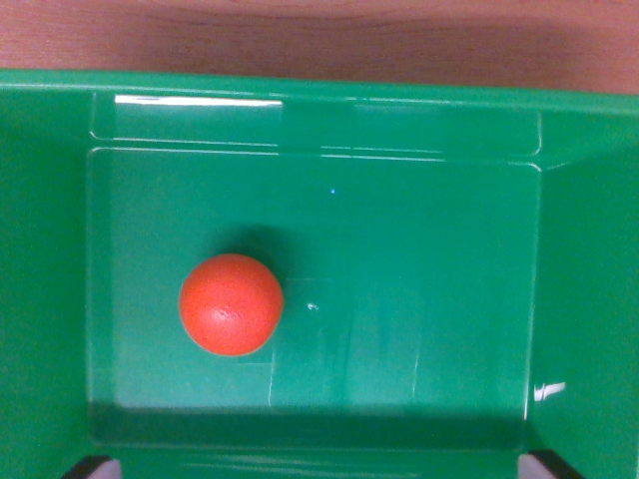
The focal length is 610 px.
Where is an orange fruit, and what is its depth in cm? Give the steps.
Pixel: (232, 298)
Endpoints: (180, 305), (283, 305)
Size in the image = 283 - 180 = 103 px
Actual size: about 7.0 cm
Distance from the camera = focal length * actual size / size in the image = 610 * 7.0 / 103 = 41.5 cm
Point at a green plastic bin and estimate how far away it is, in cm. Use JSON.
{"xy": [444, 234], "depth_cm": 47.4}
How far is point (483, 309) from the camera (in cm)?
48.1
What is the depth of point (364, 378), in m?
0.48
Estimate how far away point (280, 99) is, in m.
0.34
